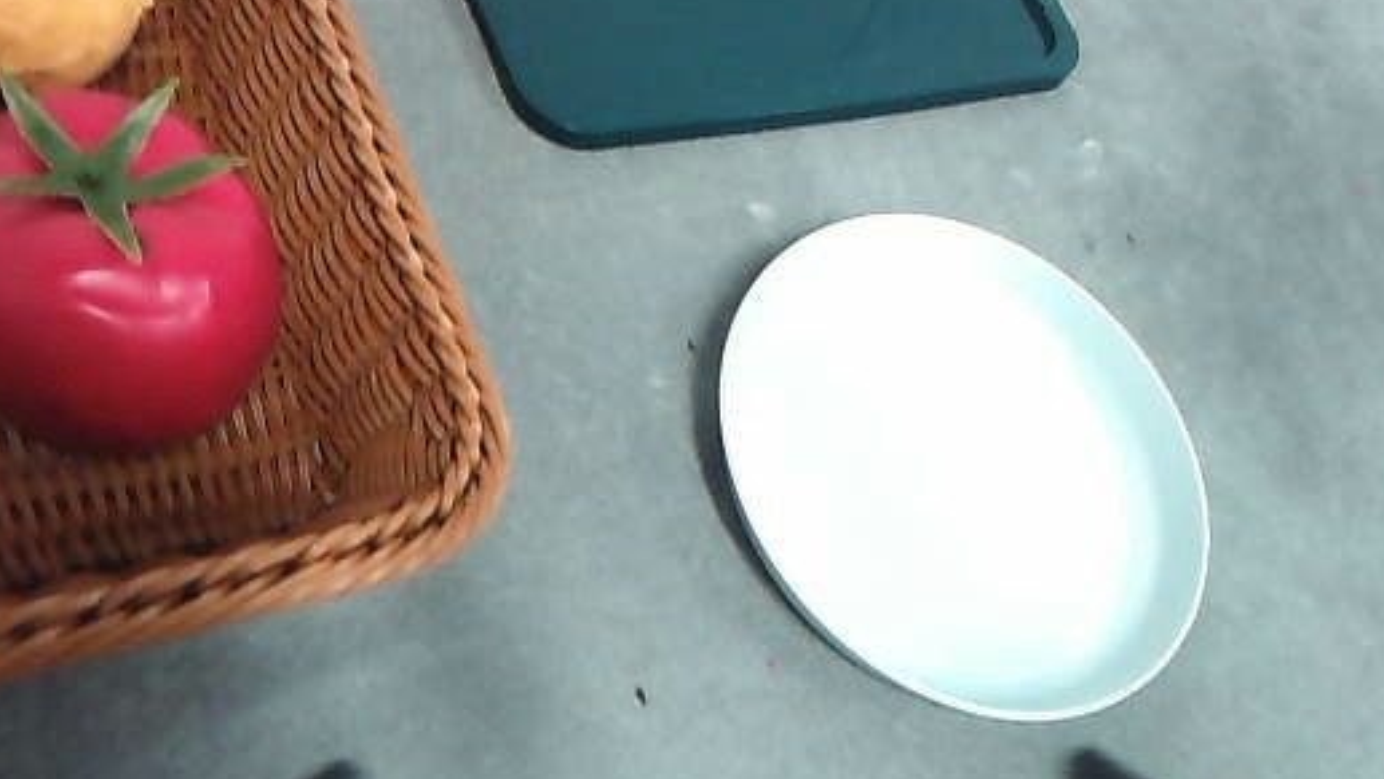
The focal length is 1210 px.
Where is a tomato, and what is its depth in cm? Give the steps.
Pixel: (95, 252)
Edge pixels: (90, 448), (102, 92)
Apparent span = √((102 - 90)² + (448 - 92)²) = 356 px
True span ≈ 8.2 cm
Depth = focal length × true span / apparent span = 1210 × 8.2 / 356 = 27.9 cm
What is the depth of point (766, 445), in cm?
39.6
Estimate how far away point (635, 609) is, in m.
0.36
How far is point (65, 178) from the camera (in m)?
0.27
